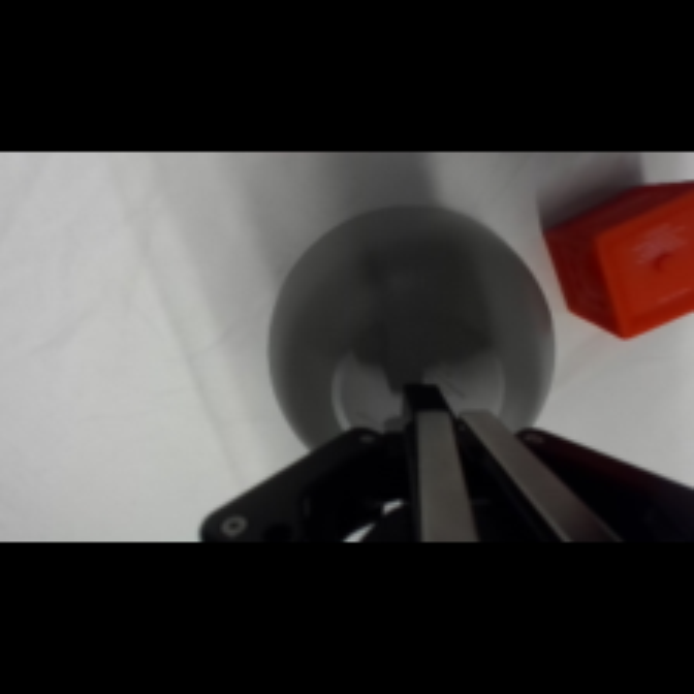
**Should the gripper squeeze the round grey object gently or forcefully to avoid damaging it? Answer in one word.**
Gently

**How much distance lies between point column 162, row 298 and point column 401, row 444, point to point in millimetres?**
185

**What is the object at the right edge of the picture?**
It is a red-orange block-like object with flat faces.

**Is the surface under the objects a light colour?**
Yes, the surface is whitish.

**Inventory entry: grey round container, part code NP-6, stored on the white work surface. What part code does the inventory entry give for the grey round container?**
The part code given is NP-6.

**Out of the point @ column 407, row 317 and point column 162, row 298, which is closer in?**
point @ column 407, row 317

